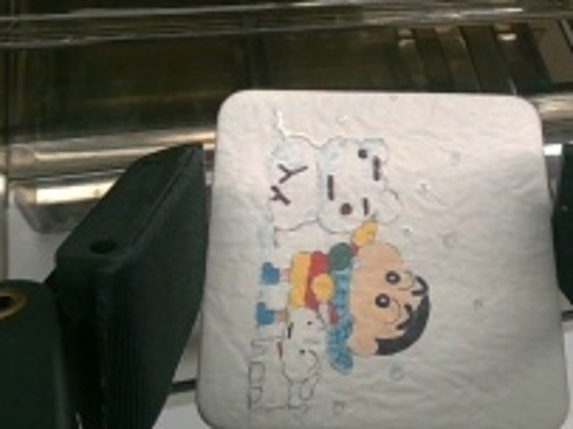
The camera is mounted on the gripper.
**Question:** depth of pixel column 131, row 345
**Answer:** In camera coordinates, pixel column 131, row 345 has a depth of 7.5 centimeters.

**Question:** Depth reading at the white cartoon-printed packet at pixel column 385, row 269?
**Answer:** In camera coordinates, the white cartoon-printed packet at pixel column 385, row 269 has a depth of 9.7 centimeters.

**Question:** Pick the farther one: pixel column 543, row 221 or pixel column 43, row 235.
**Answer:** Looking at pixel column 543, row 221 and pixel column 43, row 235, the one further back is pixel column 43, row 235.

